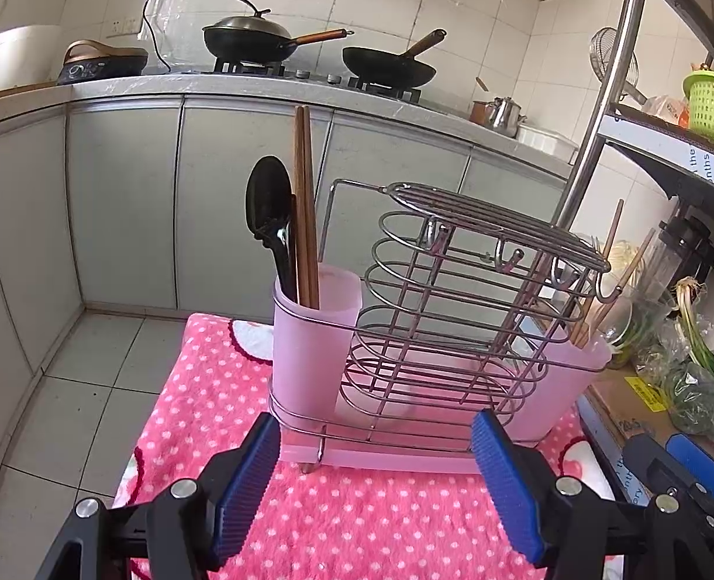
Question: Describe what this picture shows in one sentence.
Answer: A two-fingered gripper faces a metal wire rack with pink utensil holders on a dotted cloth, with kitchen cabinets and pans on a stove behind it.

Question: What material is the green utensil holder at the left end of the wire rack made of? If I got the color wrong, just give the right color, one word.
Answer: Pink

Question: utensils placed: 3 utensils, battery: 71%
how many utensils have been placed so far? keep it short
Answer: 3 utensils

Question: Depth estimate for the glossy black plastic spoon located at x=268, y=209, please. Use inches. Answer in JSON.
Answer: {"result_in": 8.2}

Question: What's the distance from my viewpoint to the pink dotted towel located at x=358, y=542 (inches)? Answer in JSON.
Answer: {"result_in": 9.3}

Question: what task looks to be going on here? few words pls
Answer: Handling utensils at a drying rack

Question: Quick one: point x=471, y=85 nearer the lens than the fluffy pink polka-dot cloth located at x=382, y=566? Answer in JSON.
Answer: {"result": false}

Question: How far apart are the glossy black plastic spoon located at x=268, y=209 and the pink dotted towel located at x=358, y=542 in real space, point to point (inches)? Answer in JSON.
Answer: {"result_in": 10.0}

